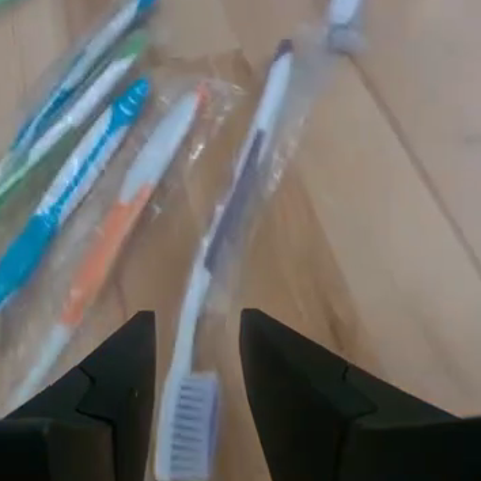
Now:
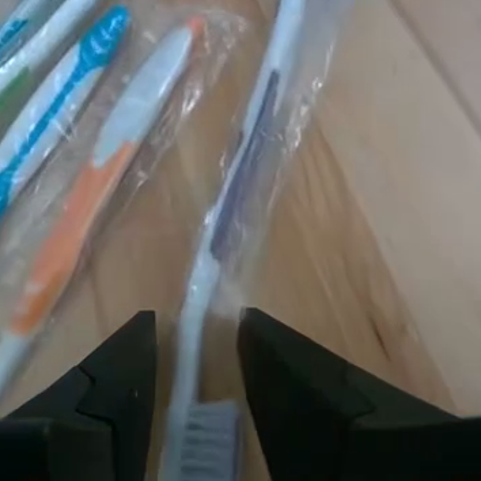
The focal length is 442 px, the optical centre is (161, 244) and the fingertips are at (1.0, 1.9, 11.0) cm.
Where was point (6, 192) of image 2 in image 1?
[55, 221]
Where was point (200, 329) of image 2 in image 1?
[194, 324]
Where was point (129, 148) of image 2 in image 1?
[148, 189]
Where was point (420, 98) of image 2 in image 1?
[377, 152]
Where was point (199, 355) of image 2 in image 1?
[192, 345]
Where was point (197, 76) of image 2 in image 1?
[201, 133]
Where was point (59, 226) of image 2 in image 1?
[94, 248]
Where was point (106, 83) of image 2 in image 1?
[131, 137]
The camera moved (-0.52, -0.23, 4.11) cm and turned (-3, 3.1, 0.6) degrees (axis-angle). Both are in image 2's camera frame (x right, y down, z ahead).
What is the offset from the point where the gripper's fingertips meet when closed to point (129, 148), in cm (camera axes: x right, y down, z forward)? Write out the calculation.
In image 1: (148, 189)
Lens distortion: small
Corrected for the turn = (148, 189) rotated by (3, -3.1, -0.6) degrees = (123, 165)
Disparity in y = 165 - 148 = 17 px
Pixels from centre = 165 - 244 = -79 px
Depth = (focal length · move down - pixels from centre · move ahead) / disparity = (442 · (-0.23) - (-79) · 4.11) / 17 = (-101.66 - (-324.69)) / 17 = 223.03 / 17 = 13.1 cm
Right of the camera = (x - centre x) · depth / focal length = (129 - 161) · 13.1 / 442 = -0.9 cm
Down from the camera = (y - centre y) · depth / focal length = (148 - 244) · 13.1 / 442 = -2.8 cm
From the fingertips = (right, down, depth) - fingertips = (-0.9, -2.8, 13.1) - (1.0, 1.9, 11.0) = (-1.9, -4.7, 2.1) cm
Between the fingers? no
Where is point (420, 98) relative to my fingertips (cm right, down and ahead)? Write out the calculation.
In image 1: (377, 152)
Lens distortion: small
Corrected for the turn = (377, 152) rotated by (3, -3.1, -0.6) degrees = (349, 128)
Disparity in x = 349 - 420 = -71 px
Pixels from centre = 349 - 161 = 188 px
Depth = (focal length · move right - pixels from centre · move ahead) / disparity = (442 · (-0.52) - 188 · 4.11) / (-71) = (-229.84 - 772.68) / (-71) = -1002.52 / (-71) = 14.1 cm
Right of the camera = (x - centre x) · depth / focal length = (420 - 161) · 14.1 / 442 = 8.3 cm
Down from the camera = (y - centre y) · depth / focal length = (98 - 244) · 14.1 / 442 = -4.7 cm
From the fingertips = (right, down, depth) - fingertips = (8.3, -4.7, 14.1) - (1.0, 1.9, 11.0) = (7.3, -6.6, 3.1) cm
Between the fingers? no
